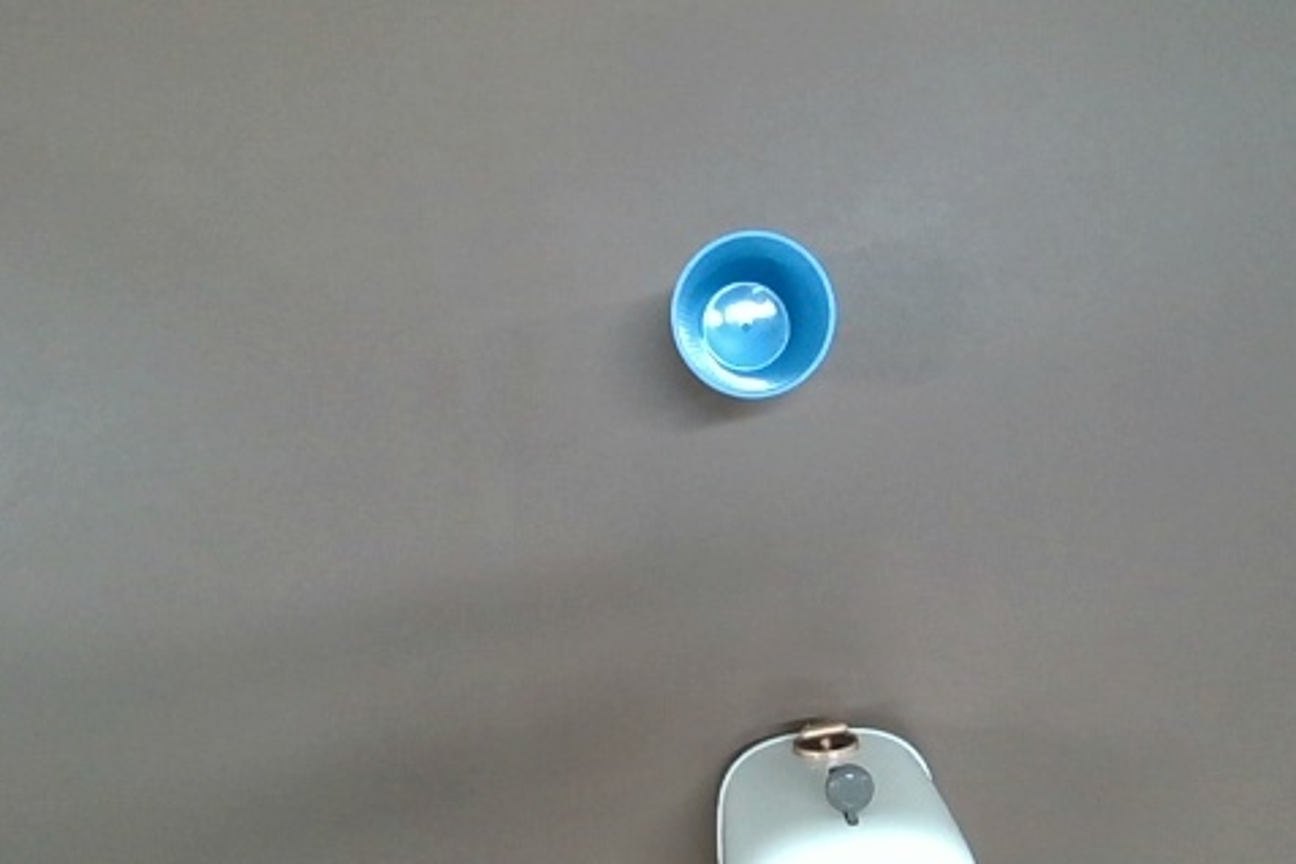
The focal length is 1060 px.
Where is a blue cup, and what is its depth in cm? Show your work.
Location: (753, 302)
Edge pixels: (672, 315), (835, 315)
Size in the image = 835 - 672 = 163 px
Real size ~ 8.6 cm
Distance from the camera = focal length * real size / size in the image = 1060 * 8.6 / 163 = 55.9 cm
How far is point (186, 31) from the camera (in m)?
0.60
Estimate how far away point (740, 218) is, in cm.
62.2
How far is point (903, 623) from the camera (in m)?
0.66
